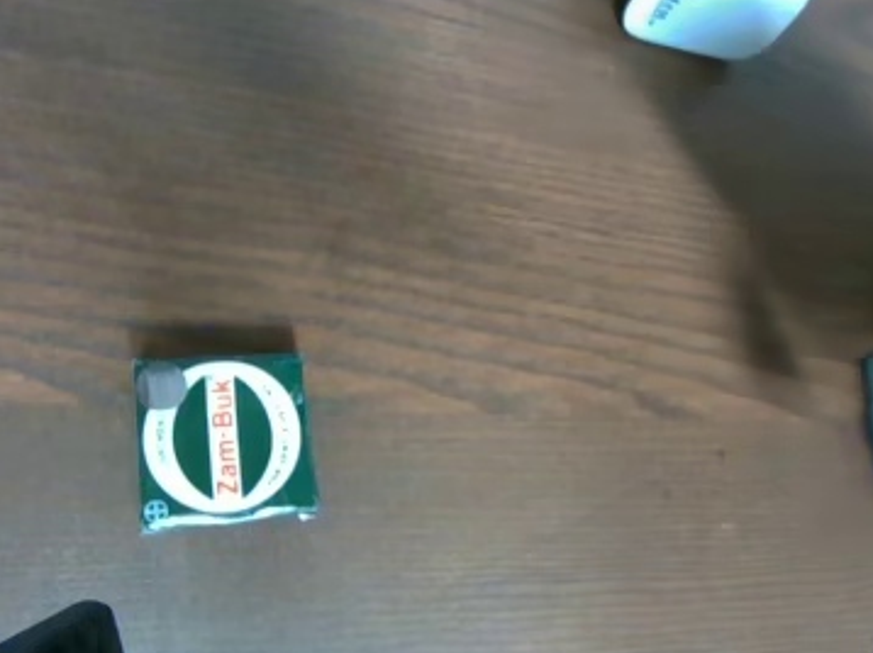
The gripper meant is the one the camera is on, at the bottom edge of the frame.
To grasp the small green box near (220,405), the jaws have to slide left.
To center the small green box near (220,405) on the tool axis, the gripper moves 4.0 in left and 2.7 in down.
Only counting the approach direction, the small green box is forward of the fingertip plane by 7.4 in.
